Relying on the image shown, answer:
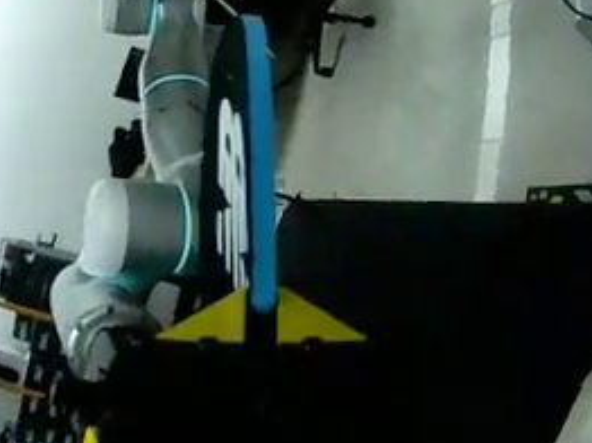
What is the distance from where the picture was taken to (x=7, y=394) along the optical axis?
2.48m

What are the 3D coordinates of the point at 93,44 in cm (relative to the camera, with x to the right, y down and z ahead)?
(-136.9, -116.4, 284.7)

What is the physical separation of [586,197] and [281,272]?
0.86 meters

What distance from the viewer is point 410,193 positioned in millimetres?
1832

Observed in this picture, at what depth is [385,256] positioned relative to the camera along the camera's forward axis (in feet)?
2.45

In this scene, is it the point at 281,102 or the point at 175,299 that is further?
the point at 175,299

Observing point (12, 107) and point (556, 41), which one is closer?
point (556, 41)

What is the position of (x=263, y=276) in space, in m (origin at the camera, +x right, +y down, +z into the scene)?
(-0.007, 0.013, 0.110)

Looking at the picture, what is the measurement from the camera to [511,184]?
1.40 meters

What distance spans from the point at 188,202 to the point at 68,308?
161mm

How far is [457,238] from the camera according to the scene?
24.79 inches

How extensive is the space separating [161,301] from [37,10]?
2221 millimetres

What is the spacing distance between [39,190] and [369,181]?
2.10 meters

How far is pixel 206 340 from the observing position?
0.304 ft

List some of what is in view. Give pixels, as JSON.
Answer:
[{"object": "insole", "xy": [249, 154]}]

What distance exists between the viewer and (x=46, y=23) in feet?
8.76

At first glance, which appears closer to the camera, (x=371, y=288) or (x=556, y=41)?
(x=371, y=288)

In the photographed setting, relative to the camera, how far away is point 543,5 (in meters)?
1.36
